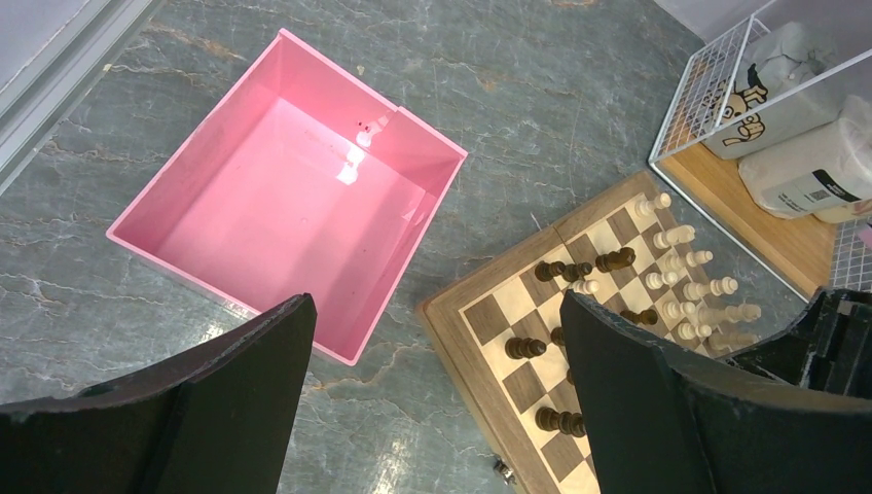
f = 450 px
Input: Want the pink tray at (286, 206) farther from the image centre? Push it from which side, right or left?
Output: Right.
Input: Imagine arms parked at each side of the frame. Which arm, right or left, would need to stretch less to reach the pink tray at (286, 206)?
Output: Left.
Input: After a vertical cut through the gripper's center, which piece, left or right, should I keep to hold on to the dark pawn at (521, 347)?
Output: Right.
